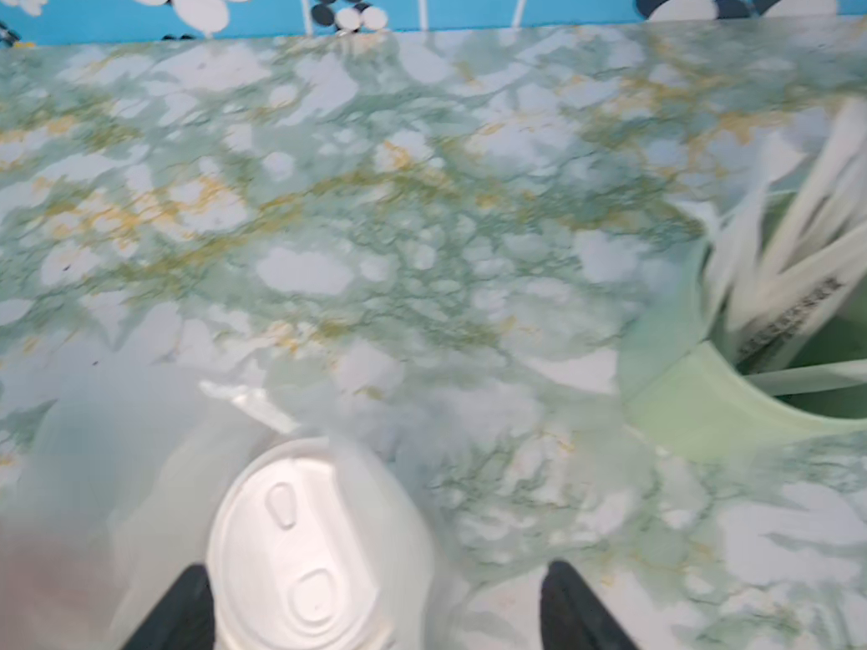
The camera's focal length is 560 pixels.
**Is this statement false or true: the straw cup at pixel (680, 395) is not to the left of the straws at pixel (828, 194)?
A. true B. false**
B

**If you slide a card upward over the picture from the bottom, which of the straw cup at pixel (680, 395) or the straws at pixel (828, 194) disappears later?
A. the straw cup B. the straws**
B

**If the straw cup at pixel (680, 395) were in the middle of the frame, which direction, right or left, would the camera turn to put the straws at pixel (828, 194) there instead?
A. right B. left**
A

